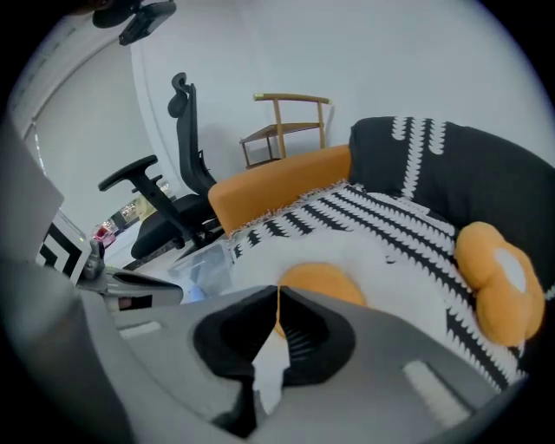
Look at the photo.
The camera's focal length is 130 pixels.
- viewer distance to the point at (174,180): 36.0 in
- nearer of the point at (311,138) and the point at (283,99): the point at (283,99)
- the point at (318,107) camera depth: 18.8 in
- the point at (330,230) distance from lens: 11.9 in
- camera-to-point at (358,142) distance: 16.5 in
